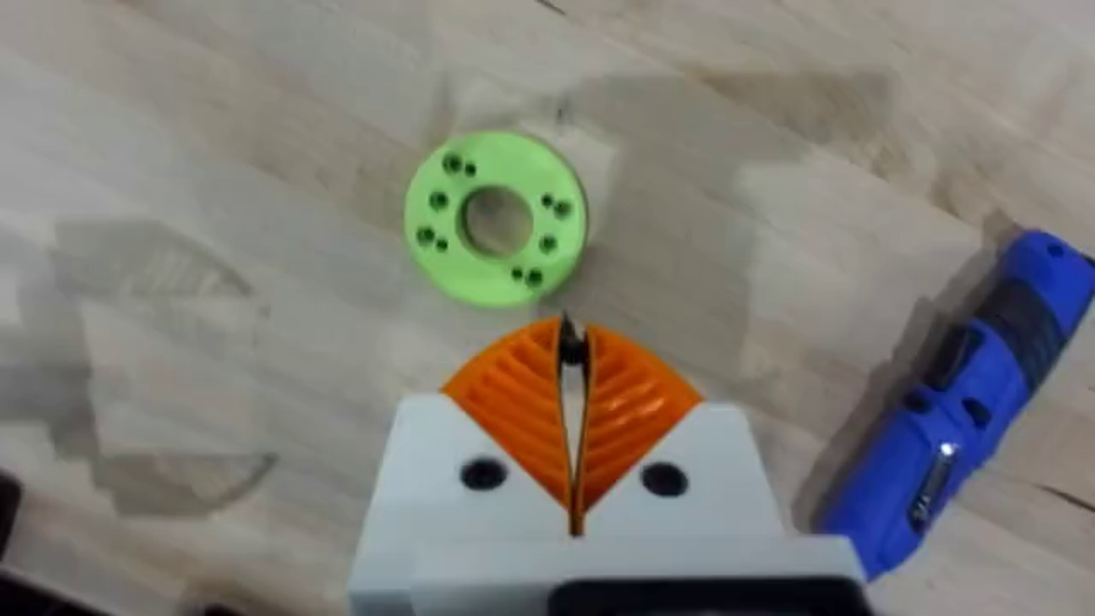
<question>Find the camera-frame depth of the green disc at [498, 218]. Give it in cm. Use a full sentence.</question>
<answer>The depth of the green disc at [498, 218] is 32.1 cm.</answer>
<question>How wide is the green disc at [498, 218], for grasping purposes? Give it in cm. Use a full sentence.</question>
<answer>The physical width of the green disc at [498, 218] comes out to 8.9 cm.</answer>
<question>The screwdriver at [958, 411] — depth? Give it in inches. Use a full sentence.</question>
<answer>The distance from the camera to the screwdriver at [958, 411] is 12.2 in.</answer>
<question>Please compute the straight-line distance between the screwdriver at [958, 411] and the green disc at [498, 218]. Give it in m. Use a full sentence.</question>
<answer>As the crow flies, the screwdriver at [958, 411] to the green disc at [498, 218] is 0.250 m.</answer>
